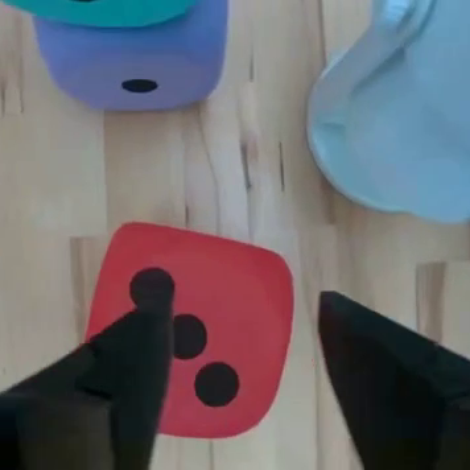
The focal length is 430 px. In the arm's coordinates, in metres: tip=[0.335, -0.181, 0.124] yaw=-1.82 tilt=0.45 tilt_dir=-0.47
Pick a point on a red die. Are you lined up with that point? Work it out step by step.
Red die: at (213, 312)
Going straight down, the gripper lands at: (219, 295)
Gap right in the image: about -0.002 m
Gap up in the image: about -0.007 m
Image right, in the arm's axes = (cos(yaw), sin(yaw)) = (cos(-1.82), sin(-1.82)) = (-0.247, -0.969)
Image up, in the arm's axes = (-sin(yaw), cos(yaw)) = (0.969, -0.247)
Move = gap right * image right + gap up * image up = -0.002 * (-0.247, -0.969) + (-0.007) * (0.969, -0.247) = (-0.006, 0.004) m
Target = tip + move = (0.335, -0.181) + (-0.006, 0.004) = (0.329, -0.177) m
Length of the move = sqrt((-0.006)^2 + 0.004^2) = 0.007 m
Lined up (within 0.02 m)? 0.007 < 0.02, so yes
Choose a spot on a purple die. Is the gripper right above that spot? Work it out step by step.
Purple die: at (135, 54)
Going straight down, the gripper lands at: (219, 295)
Gap right in the image: about -0.035 m
Gap up in the image: about 0.096 m
Image right, in the arm's axes = (cos(yaw), sin(yaw)) = (cos(-1.82), sin(-1.82)) = (-0.247, -0.969)
Image up, in the arm's axes = (-sin(yaw), cos(yaw)) = (0.969, -0.247)
Move = gap right * image right + gap up * image up = -0.035 * (-0.247, -0.969) + 0.096 * (0.969, -0.247) = (0.102, 0.010) m
Target = tip + move = (0.335, -0.181) + (0.102, 0.010) = (0.437, -0.171) m
Length of the move = sqrt(0.102^2 + 0.010^2) = 0.102 m
Lined up (within 0.02 m)? 0.102 >= 0.02, so no
